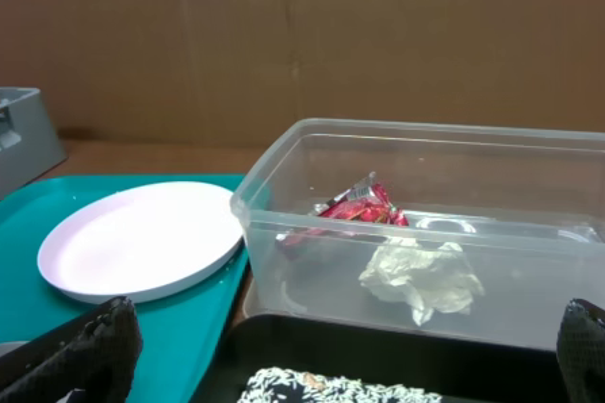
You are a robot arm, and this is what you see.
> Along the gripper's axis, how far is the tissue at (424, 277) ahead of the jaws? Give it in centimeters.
Approximately 16.5 centimeters
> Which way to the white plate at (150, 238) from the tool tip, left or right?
Left
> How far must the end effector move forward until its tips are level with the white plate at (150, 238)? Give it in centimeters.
Approximately 28.7 centimeters
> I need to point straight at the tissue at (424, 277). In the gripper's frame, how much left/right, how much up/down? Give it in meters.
Right by 0.051 meters, down by 0.124 meters
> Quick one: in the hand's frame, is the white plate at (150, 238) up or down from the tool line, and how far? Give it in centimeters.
Down by 17.8 centimeters
